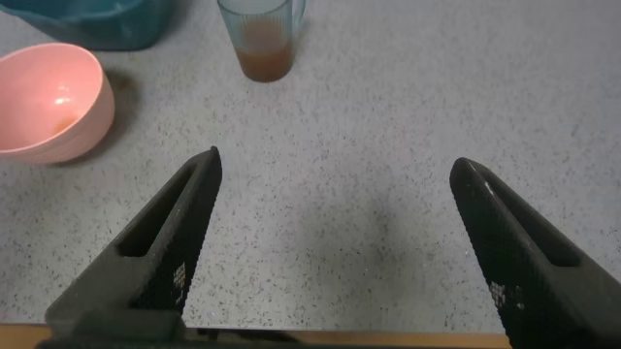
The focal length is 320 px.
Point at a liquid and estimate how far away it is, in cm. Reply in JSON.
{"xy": [266, 59], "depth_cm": 38.8}
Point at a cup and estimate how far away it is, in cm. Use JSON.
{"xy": [262, 20], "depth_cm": 33.7}
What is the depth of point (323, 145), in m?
0.378
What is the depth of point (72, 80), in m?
0.386
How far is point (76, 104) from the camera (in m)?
0.397
